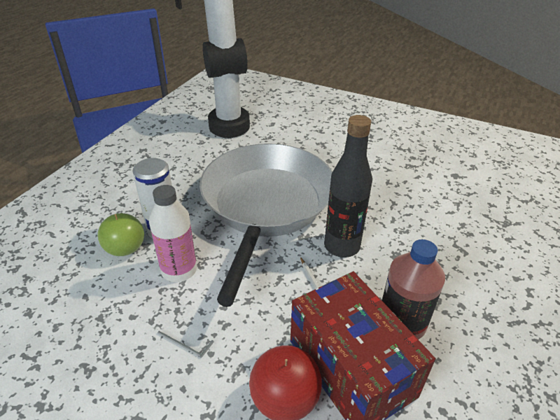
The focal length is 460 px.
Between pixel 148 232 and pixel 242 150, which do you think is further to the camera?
pixel 242 150

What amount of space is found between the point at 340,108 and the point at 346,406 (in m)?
0.752

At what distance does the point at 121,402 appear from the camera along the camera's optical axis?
55.3cm

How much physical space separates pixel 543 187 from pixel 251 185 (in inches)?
22.01

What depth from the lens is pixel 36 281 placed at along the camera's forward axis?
0.692 meters

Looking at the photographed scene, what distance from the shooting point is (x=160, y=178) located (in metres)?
0.681

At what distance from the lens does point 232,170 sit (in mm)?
887

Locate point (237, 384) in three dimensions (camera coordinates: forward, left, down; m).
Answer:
(0.572, 0.053, 0.217)

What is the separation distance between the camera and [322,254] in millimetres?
742

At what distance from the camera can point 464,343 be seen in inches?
24.43

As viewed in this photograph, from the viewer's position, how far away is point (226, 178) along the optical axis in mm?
877

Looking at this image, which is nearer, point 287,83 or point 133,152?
point 133,152

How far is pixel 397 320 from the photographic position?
540 mm

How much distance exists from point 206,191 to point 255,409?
1.277 feet

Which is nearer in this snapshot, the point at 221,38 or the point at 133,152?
the point at 221,38

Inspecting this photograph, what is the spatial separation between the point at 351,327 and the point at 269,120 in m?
0.640

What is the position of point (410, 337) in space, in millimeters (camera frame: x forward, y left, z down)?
(522, -148, 145)
